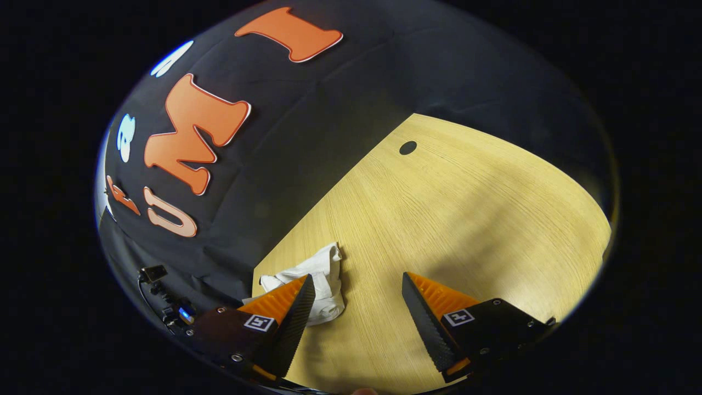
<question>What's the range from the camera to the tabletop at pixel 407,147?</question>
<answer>43.4 cm</answer>
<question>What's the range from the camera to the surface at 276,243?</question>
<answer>73.2 cm</answer>
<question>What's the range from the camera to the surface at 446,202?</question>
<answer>27.6 cm</answer>
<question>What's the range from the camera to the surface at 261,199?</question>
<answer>54.2 cm</answer>
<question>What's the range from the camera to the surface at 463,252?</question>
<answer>21.1 cm</answer>
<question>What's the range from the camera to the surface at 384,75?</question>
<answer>37.6 cm</answer>
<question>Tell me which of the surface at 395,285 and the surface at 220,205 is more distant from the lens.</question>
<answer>the surface at 220,205</answer>
